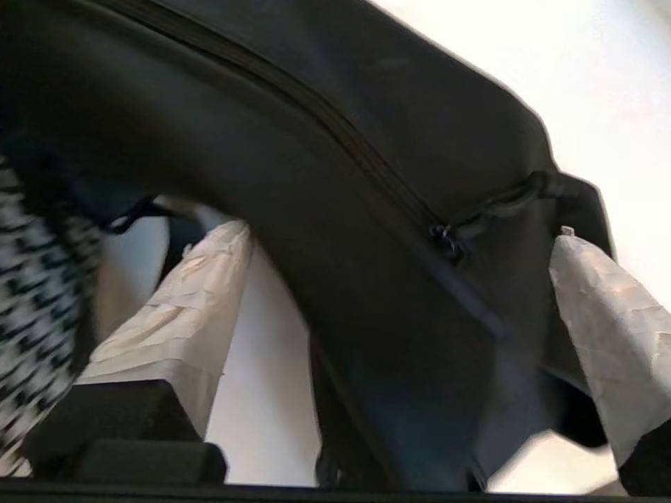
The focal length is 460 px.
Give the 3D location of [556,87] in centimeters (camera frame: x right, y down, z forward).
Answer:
(24.2, -17.9, 48.4)

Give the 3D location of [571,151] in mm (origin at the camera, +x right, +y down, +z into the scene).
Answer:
(234, -100, 438)

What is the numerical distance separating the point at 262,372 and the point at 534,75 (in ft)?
1.40

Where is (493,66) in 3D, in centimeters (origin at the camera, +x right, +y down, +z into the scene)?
(17.5, -20.5, 49.6)

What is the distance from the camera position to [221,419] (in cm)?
30.6

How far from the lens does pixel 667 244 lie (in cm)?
38.8

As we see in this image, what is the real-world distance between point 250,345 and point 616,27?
579 millimetres

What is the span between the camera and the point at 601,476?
0.963 ft

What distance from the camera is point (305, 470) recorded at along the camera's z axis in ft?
0.96

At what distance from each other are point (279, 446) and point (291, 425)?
1.5 cm

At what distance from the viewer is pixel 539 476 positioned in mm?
292

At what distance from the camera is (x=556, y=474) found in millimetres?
293

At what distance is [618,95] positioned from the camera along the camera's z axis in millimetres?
483

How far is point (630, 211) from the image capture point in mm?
404

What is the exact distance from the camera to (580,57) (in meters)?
0.51
